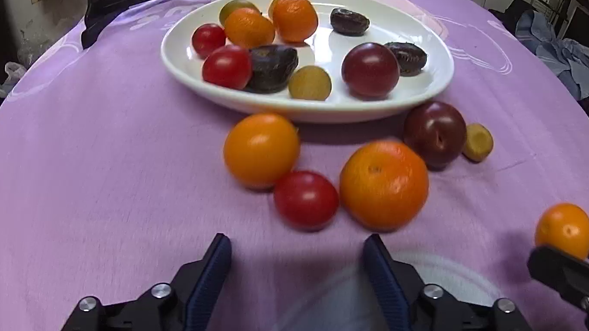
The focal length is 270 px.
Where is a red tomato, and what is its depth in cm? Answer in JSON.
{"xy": [306, 199], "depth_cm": 11.5}
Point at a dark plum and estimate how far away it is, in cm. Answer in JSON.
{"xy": [435, 133], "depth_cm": 13.6}
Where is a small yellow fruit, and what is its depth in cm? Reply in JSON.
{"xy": [478, 142], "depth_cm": 15.1}
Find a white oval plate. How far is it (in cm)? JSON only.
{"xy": [430, 92], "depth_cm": 14.3}
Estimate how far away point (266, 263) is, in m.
0.119
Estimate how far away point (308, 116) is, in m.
0.138
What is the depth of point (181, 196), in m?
0.138
